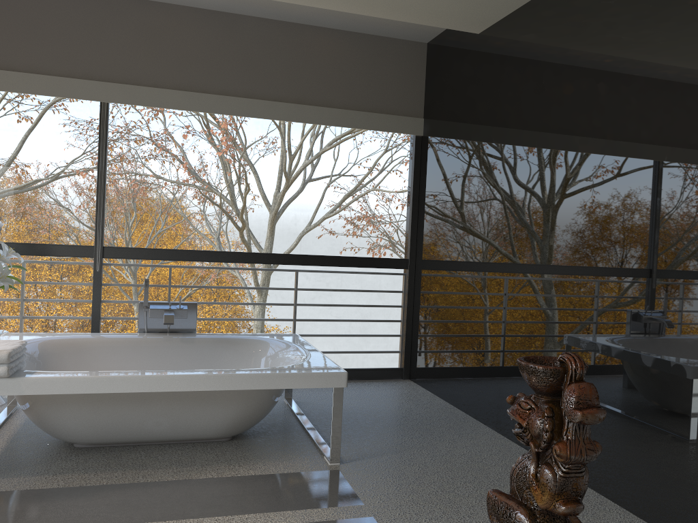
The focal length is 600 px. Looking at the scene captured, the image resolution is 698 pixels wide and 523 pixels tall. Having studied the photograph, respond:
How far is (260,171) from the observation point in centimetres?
684

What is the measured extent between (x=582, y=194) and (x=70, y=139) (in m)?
5.36

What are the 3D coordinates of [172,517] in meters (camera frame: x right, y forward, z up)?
(-0.75, 2.56, -1.11)

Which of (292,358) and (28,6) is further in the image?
(28,6)

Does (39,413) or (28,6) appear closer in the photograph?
(39,413)

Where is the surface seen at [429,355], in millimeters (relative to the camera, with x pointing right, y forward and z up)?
(668, 5044, -833)

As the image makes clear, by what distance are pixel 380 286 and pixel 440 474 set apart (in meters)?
4.16

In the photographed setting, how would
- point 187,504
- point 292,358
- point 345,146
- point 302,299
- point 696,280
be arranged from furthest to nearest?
point 345,146 → point 302,299 → point 292,358 → point 187,504 → point 696,280

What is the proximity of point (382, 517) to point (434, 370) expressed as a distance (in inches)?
92.6

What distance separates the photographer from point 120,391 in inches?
115

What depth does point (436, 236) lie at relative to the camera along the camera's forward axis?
500cm

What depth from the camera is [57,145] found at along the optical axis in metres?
6.36

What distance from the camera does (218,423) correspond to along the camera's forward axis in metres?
3.38

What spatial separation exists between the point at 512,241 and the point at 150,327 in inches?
101

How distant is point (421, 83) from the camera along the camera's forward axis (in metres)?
5.34

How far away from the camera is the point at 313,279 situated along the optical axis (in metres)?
6.90

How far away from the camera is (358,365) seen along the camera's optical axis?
7105mm

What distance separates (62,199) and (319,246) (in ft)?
9.08

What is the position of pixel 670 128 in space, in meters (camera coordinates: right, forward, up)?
(1.44, 2.70, 0.57)

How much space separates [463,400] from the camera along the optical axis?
4.43 meters

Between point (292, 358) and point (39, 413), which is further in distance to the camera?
point (292, 358)

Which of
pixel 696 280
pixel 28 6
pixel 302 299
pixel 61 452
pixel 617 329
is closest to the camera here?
pixel 696 280

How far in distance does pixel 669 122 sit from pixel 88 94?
392 centimetres
